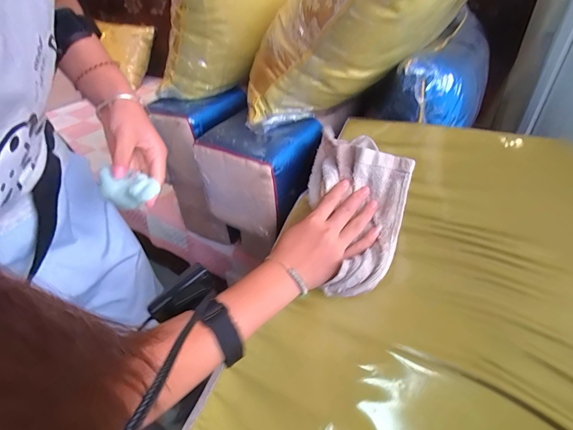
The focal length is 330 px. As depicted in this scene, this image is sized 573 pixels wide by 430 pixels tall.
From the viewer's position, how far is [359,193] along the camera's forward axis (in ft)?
1.383

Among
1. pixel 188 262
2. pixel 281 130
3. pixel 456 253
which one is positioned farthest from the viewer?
pixel 188 262

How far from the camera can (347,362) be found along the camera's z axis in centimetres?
36.1

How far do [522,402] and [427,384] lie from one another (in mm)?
75

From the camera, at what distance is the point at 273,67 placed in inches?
18.85

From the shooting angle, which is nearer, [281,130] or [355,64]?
[355,64]

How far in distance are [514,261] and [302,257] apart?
0.690 ft

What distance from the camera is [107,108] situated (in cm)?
39.6

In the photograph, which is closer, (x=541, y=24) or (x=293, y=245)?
(x=293, y=245)

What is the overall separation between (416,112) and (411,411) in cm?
35.7

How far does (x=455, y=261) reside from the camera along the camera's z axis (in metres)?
0.349

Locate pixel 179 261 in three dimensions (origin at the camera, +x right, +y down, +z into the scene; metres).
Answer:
(-0.296, 0.128, 0.911)

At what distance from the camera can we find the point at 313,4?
1.275 ft

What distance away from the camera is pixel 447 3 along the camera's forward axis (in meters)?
0.426

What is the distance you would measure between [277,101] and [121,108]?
0.216 metres

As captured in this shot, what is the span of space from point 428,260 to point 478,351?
3.79 inches

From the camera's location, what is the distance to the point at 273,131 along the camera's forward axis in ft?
1.719

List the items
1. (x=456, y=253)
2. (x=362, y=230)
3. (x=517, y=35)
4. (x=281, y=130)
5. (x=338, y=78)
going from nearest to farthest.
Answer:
(x=456, y=253) < (x=362, y=230) < (x=338, y=78) < (x=281, y=130) < (x=517, y=35)

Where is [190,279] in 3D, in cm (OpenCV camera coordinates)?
(-10.2, 6.9, 35.2)

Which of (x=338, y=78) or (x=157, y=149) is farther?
(x=338, y=78)

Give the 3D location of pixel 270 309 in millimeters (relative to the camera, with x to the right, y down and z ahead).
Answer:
(-18, 101, 354)

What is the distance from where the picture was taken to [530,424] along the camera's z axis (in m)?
0.271

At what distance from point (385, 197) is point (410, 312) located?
0.142m
